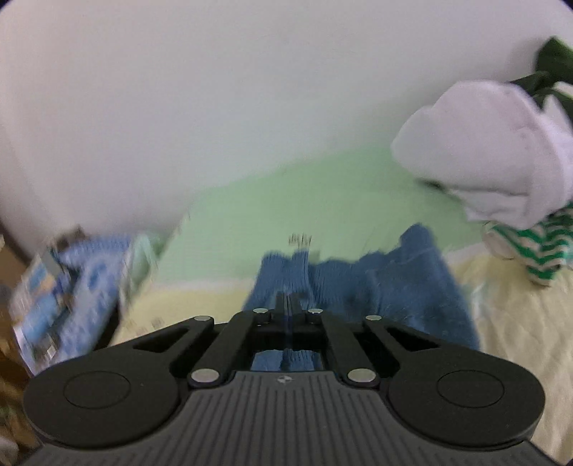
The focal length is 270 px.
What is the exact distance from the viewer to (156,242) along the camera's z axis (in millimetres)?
541

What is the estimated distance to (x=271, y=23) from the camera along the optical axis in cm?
27.9

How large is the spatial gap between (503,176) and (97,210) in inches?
35.08

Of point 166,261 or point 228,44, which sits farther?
point 166,261

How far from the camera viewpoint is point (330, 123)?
373 mm

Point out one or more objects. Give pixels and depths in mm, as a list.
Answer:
- white wall [215, 108]: 390 mm

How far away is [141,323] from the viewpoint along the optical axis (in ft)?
1.006

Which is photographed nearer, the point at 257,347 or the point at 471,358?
the point at 471,358

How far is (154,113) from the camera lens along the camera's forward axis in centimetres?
41.0

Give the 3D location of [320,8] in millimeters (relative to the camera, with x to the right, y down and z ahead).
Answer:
(43, -295, 253)

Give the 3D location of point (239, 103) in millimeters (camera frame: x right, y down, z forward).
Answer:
(-75, -206, 379)

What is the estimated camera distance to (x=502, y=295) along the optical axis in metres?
0.171

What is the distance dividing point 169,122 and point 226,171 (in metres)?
0.144

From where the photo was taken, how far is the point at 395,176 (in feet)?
1.116

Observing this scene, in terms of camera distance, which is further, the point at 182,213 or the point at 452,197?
the point at 182,213

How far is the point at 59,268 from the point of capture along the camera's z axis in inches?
19.18

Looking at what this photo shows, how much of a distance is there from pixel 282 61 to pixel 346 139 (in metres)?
0.153

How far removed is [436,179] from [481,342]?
0.179 m
